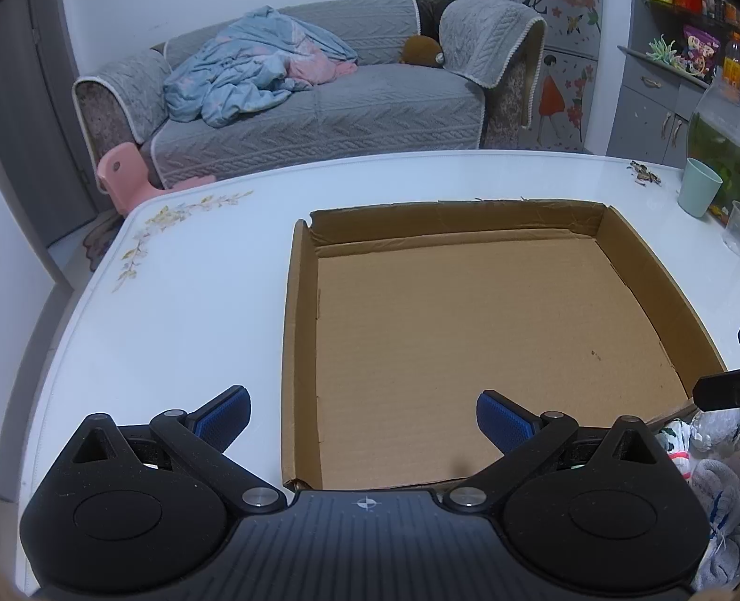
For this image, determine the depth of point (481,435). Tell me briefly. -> It's roughly 7.9 inches from the lens.
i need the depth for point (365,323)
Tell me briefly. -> That's 10.5 inches.
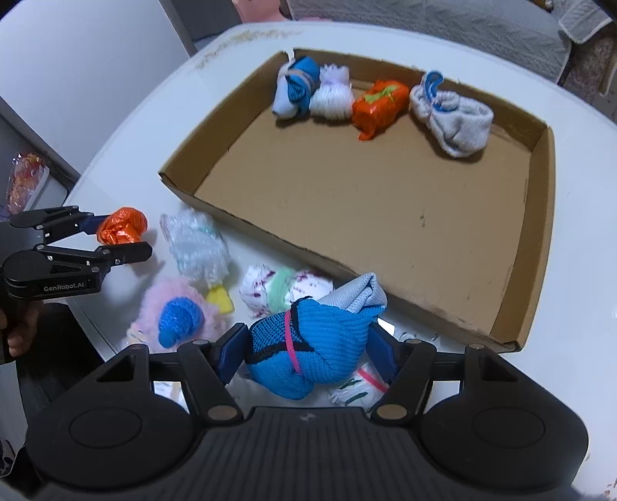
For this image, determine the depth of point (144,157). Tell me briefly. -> It's roughly 11.7 inches from the lens.
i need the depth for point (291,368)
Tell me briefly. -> That's 4.6 inches.
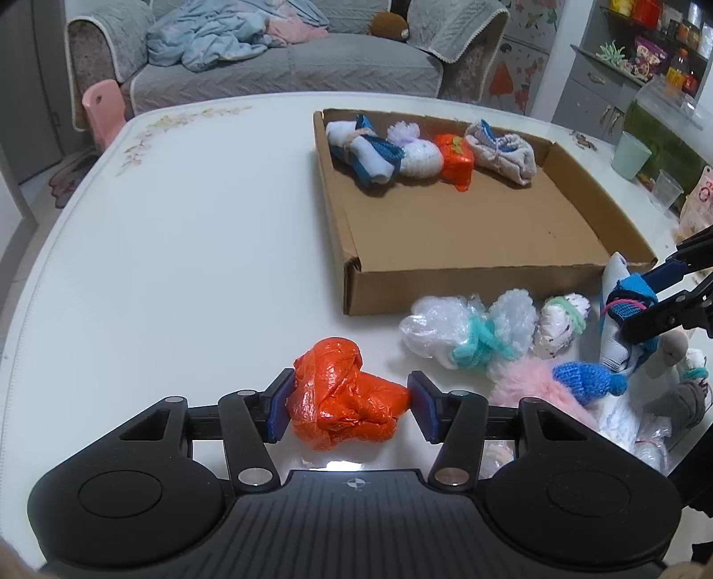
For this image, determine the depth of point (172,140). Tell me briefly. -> It's roughly 13.2 inches from the lens.
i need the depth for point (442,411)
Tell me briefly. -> That's 3.9 inches.
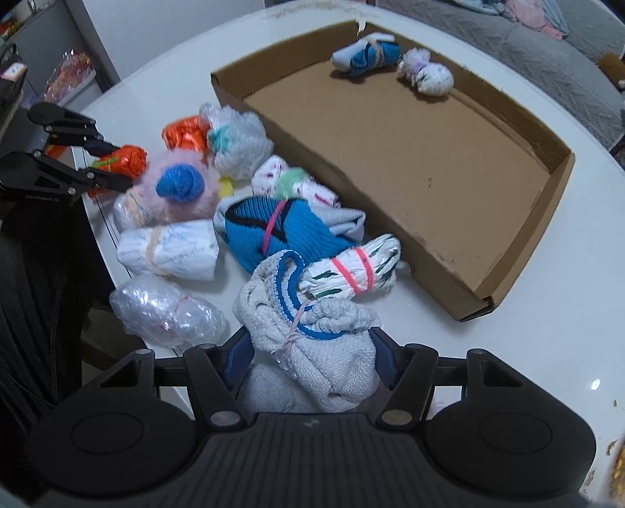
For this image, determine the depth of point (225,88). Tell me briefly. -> It's roughly 8.8 inches from the lens.
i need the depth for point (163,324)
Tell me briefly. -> That's 5.8 inches.
